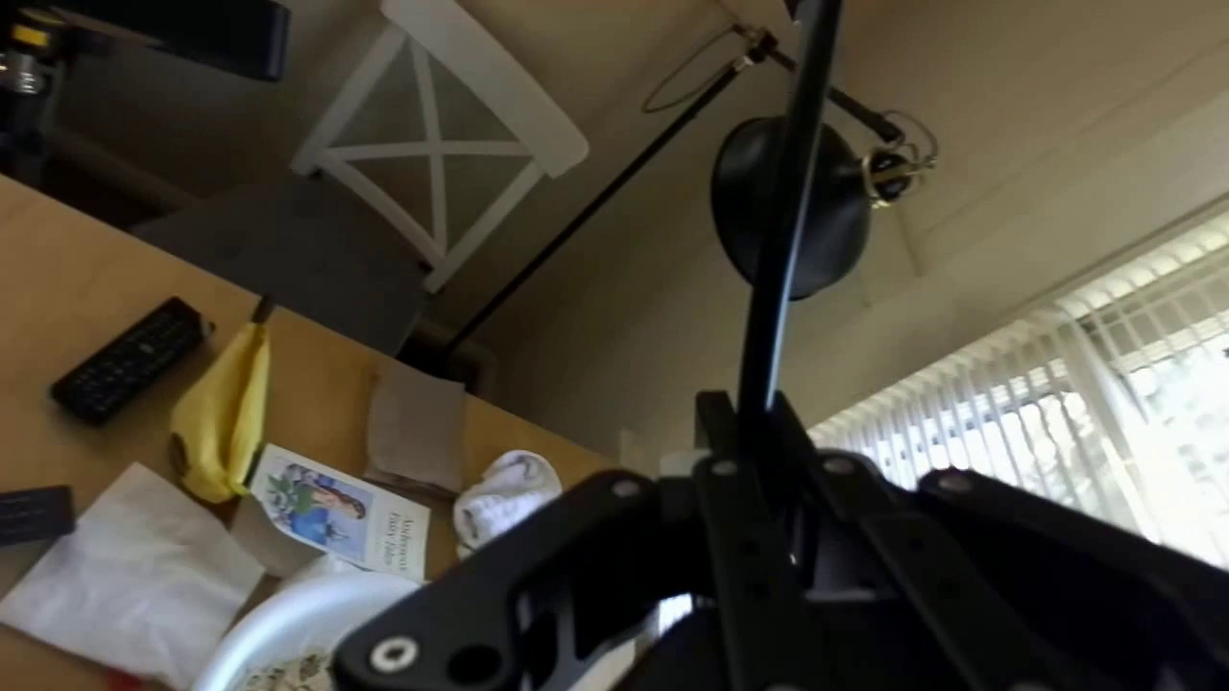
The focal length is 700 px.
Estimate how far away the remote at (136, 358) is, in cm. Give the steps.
Real size ≈ 15.8 cm
Opposite edges: (69, 410), (197, 312)
Size in the image = sqrt((197 - 69)^2 + (410 - 312)^2) = 161 px
Depth = focal length * real size / size in the image = 700 * 15.8 / 161 = 68.7 cm
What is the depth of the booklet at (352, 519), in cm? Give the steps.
Real size ≈ 20.0 cm
Opposite edges: (253, 479), (424, 549)
Size in the image = sqrt((424 - 253)^2 + (549 - 479)^2) = 185 px
Depth = focal length * real size / size in the image = 700 * 20.0 / 185 = 75.7 cm
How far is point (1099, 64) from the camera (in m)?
0.901
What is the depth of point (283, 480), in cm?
73.9
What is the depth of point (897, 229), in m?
1.050
